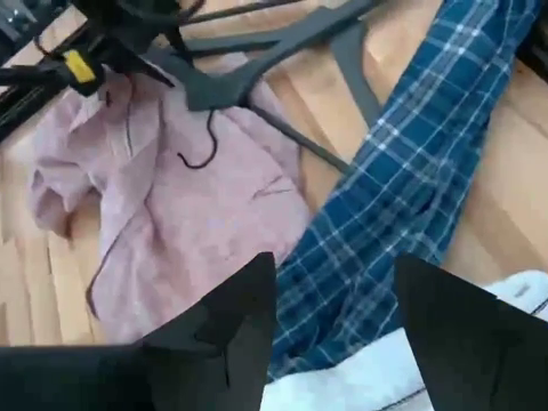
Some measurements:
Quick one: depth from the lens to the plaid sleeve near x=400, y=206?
29.5 centimeters

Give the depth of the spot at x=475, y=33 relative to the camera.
30.2 centimeters

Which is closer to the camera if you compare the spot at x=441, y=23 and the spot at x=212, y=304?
The spot at x=212, y=304

